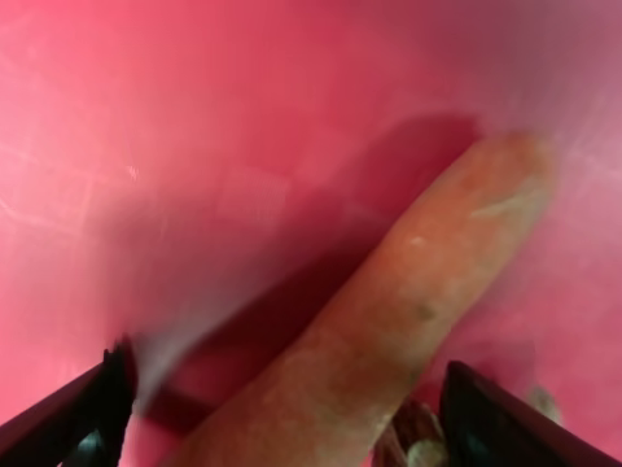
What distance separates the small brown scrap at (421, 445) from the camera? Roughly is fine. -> 10cm.
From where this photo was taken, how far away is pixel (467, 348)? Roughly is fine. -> 11cm.
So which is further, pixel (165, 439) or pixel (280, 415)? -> Pixel (165, 439).
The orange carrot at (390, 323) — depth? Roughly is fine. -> 8cm.
